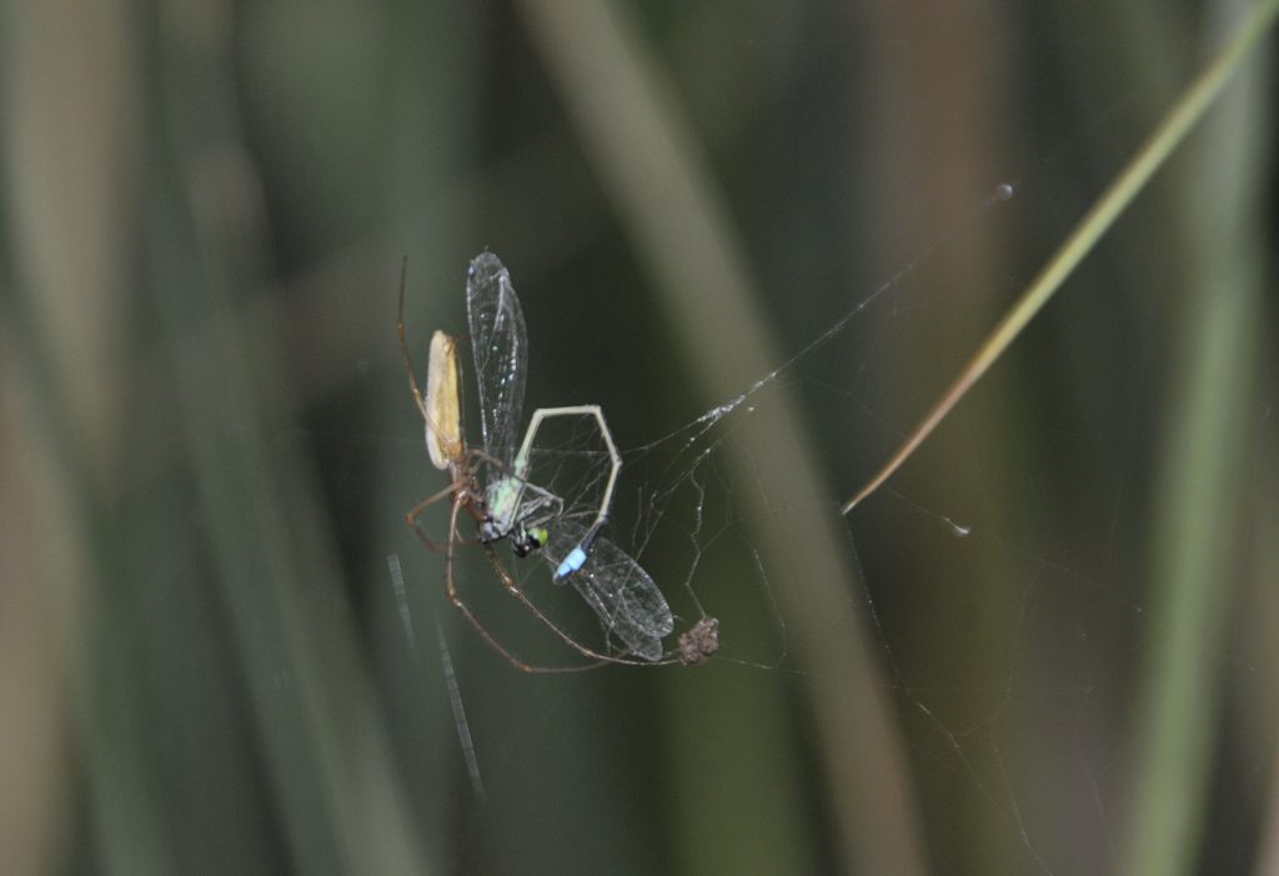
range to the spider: 5 inches
